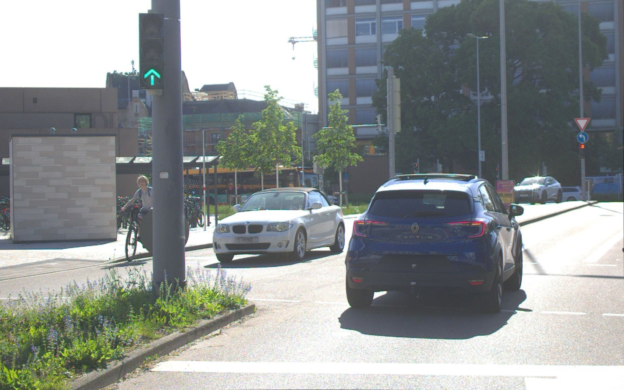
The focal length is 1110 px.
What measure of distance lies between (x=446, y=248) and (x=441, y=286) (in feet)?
1.34

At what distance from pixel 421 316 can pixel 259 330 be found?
2.23m

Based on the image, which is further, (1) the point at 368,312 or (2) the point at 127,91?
(2) the point at 127,91

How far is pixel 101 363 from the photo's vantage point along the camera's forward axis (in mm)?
8377

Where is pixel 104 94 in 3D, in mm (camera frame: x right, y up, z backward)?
(-12428, 5818, -67440)

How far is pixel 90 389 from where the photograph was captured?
25.2 feet

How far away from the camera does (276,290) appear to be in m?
15.3

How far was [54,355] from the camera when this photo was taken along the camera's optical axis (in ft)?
27.3

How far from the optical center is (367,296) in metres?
12.8

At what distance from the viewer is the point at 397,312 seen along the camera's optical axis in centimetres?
1297

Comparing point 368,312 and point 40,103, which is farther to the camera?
point 40,103

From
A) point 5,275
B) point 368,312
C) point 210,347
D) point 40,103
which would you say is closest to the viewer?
point 210,347

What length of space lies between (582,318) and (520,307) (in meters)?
1.15

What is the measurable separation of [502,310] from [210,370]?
439 cm

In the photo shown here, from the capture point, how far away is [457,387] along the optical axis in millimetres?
8454

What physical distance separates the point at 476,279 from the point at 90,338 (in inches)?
183

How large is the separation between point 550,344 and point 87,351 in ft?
14.8

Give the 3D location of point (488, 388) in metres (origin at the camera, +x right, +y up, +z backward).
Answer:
(1.33, -1.46, -8.30)

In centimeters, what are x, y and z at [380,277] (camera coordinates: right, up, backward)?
(77, -95, -1226)

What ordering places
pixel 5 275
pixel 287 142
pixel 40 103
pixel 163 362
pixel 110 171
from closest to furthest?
pixel 163 362, pixel 5 275, pixel 110 171, pixel 287 142, pixel 40 103

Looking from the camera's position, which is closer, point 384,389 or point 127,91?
point 384,389

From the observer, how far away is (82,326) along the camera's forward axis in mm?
10287

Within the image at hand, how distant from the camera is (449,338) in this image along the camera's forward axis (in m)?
10.9
